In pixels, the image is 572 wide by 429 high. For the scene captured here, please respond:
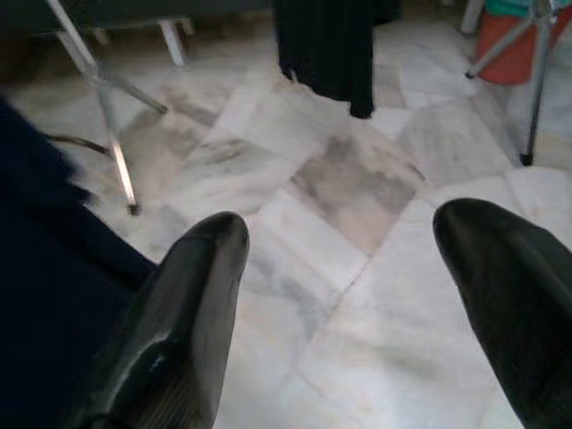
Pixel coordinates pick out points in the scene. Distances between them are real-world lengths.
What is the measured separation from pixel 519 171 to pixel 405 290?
0.444 metres

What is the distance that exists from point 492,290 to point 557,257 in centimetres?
1.4

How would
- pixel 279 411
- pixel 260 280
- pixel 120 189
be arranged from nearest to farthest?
1. pixel 279 411
2. pixel 260 280
3. pixel 120 189

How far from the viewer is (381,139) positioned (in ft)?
3.296

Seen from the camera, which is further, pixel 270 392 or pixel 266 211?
pixel 266 211

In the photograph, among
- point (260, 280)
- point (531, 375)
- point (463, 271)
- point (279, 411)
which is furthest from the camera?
point (260, 280)

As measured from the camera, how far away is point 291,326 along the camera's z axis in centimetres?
73.9

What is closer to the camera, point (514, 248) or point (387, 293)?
point (514, 248)

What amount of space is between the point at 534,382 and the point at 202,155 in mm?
1055

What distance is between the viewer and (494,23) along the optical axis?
0.969 m

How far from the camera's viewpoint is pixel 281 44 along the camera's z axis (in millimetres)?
907

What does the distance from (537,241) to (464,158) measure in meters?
0.965

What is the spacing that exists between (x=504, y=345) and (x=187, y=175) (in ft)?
3.305

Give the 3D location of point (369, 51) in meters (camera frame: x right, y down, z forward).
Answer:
(0.157, -0.311, 0.688)

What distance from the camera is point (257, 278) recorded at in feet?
2.653

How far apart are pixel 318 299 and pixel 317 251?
11.6 centimetres

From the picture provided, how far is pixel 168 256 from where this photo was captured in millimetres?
71

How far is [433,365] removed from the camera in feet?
2.184

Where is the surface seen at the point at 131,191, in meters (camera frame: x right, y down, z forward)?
(-0.408, -0.054, 0.931)

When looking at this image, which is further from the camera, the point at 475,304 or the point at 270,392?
the point at 270,392

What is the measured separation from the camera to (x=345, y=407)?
2.115ft

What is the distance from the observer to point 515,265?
0.216ft

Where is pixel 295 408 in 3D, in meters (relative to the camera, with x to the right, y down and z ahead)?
(0.013, 0.358, 0.652)
